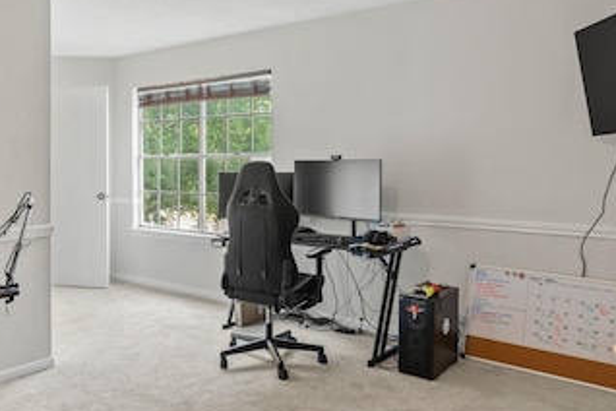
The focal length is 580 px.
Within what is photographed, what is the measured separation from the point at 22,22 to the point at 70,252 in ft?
10.00

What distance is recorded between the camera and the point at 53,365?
3.55m

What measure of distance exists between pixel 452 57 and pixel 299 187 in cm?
145

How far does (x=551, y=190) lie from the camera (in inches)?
154

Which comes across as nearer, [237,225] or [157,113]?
[237,225]

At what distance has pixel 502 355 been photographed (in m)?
3.96

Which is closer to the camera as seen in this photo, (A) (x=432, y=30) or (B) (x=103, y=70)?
(A) (x=432, y=30)

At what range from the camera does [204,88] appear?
18.1ft

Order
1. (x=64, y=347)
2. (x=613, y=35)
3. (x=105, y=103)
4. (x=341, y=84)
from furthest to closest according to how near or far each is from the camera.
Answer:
(x=105, y=103) → (x=341, y=84) → (x=64, y=347) → (x=613, y=35)

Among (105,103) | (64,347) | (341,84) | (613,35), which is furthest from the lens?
(105,103)

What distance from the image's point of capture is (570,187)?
3.86 m

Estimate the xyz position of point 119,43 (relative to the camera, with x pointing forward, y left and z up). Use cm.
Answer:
(534, 186, 159)

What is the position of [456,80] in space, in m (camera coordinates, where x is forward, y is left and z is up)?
(4.17, -0.99, 0.88)

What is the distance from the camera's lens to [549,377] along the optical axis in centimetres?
379

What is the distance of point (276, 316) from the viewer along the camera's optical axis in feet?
16.4

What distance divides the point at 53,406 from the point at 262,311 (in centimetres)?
218

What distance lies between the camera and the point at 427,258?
14.3ft

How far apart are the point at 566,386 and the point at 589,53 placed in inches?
74.4

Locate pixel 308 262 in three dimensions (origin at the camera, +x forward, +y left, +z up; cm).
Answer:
(492, 3, -47)

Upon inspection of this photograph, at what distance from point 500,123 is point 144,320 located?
3.06m

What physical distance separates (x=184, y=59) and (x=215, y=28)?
730mm

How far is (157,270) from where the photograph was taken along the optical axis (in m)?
5.80
